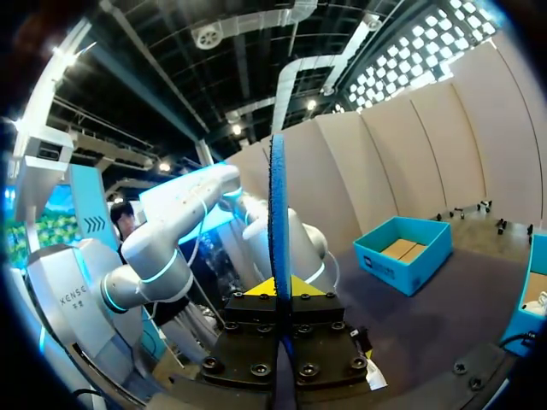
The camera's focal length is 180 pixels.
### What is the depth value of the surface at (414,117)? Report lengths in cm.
I'd estimate 169.3 cm.

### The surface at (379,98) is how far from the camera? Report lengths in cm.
381.0 cm.

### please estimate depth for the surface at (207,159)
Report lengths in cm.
The camera is 509.9 cm from the surface at (207,159).

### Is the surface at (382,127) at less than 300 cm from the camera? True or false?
True

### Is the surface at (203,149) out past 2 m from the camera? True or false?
True

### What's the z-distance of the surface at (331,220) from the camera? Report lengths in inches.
Close to 77.6 in.

